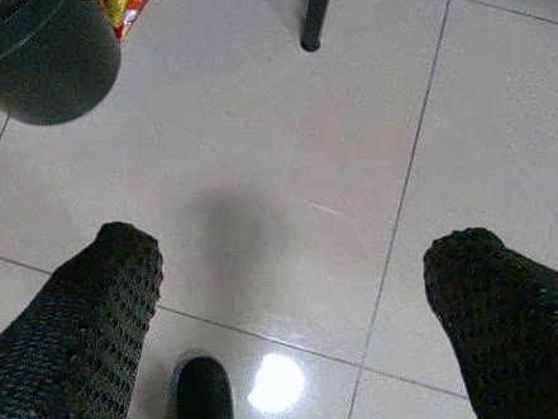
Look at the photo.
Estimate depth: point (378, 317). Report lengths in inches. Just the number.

27

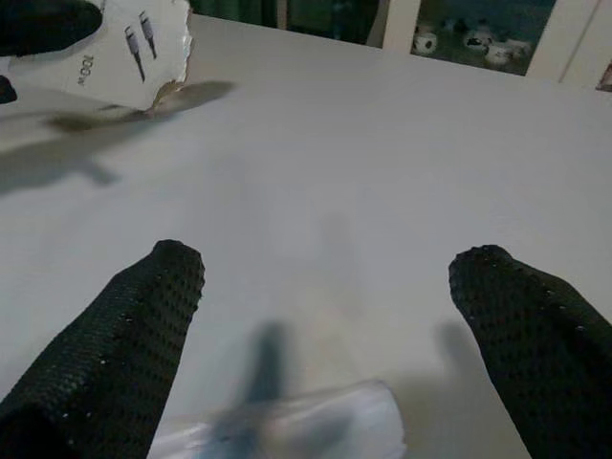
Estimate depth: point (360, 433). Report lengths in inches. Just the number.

5

